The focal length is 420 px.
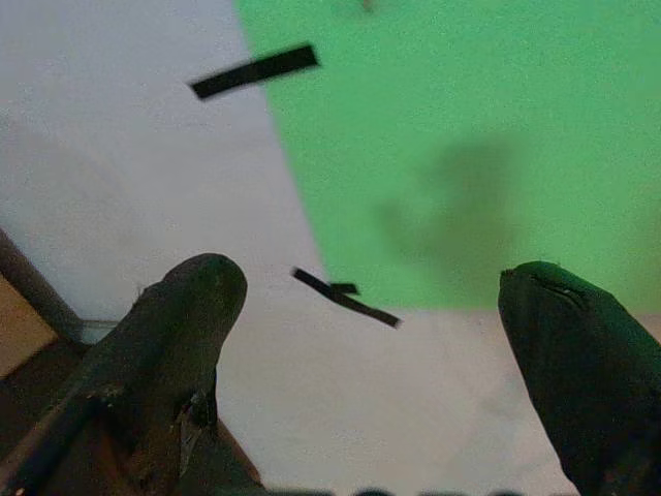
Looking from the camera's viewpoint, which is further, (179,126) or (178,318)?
(179,126)

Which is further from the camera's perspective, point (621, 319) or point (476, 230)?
point (476, 230)

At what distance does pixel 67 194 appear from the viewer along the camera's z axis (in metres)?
0.45

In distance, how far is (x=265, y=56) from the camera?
0.29 metres

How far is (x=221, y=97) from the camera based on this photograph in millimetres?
322

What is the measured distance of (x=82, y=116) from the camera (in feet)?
1.22

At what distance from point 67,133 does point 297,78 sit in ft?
0.81

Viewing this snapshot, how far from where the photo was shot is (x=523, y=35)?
0.798 feet

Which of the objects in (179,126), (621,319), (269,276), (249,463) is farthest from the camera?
(249,463)

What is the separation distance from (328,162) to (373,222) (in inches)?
2.56

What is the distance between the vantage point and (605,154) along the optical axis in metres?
0.27

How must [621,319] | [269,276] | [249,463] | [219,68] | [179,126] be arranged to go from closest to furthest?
[621,319], [219,68], [179,126], [269,276], [249,463]

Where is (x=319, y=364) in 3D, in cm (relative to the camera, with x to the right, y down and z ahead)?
(-1.8, 14.1, 51.6)

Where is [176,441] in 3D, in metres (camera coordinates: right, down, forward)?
(-0.026, 0.032, 0.069)

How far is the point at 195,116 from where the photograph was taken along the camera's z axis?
0.34 m

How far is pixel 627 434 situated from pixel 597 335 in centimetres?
1.5

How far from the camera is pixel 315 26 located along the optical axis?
270mm

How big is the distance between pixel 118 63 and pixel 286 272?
0.23 m

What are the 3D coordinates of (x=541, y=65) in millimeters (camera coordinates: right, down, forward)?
(126, -112, 250)

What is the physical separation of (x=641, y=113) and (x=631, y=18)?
0.06m

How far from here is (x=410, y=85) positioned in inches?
10.93

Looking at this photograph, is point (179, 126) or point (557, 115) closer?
point (557, 115)
